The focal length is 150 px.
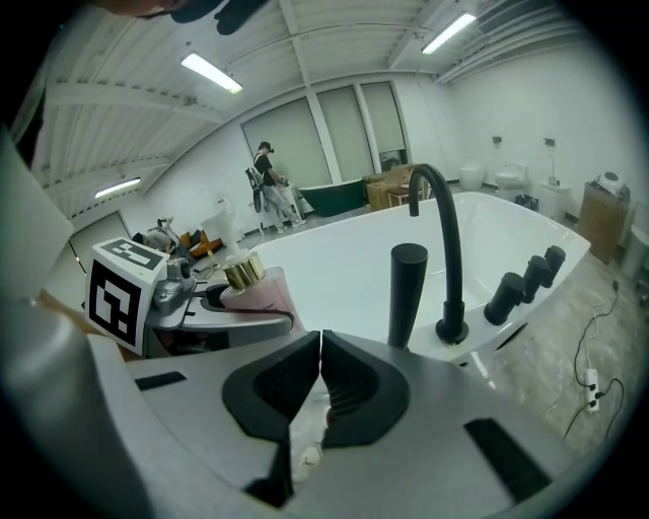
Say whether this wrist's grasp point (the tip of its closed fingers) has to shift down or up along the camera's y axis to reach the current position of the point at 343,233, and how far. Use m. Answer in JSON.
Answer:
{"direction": "up", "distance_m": 0.175}

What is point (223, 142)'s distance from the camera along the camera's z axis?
2.73 m

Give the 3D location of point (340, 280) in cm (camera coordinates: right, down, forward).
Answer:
(10.2, 14.3, 89.3)

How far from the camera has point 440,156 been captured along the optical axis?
272.8 centimetres

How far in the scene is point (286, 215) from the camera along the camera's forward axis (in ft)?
10.22

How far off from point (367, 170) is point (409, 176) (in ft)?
5.46

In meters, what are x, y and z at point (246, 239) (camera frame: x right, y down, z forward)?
(-1.877, -0.405, 3.557)

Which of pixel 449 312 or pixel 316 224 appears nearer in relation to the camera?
pixel 449 312

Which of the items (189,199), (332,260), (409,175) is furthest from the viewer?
(189,199)

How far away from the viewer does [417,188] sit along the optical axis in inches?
11.45

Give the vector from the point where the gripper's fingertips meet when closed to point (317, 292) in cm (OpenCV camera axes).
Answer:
(-2.4, 16.7, 80.5)

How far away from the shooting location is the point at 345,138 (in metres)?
2.84

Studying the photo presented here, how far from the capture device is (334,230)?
82.0 cm

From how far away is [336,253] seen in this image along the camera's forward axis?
85.4 centimetres

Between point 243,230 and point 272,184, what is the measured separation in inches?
68.98

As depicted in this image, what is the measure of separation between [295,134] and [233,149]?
1.49 m

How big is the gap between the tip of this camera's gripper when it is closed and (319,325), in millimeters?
807

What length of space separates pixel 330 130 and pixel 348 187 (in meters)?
1.44

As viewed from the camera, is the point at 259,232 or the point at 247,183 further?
the point at 259,232

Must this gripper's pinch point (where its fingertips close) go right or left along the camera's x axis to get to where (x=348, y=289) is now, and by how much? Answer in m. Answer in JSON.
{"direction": "right", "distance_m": 0.159}

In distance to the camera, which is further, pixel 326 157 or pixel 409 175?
pixel 326 157

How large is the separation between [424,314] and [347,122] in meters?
3.74

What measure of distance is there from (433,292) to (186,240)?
569.1 centimetres

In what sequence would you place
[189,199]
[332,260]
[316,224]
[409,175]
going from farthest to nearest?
1. [189,199]
2. [316,224]
3. [409,175]
4. [332,260]

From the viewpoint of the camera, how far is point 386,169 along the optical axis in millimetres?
3169

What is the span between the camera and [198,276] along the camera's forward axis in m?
2.58

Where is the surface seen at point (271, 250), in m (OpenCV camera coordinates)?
(-0.302, -0.031, 0.871)
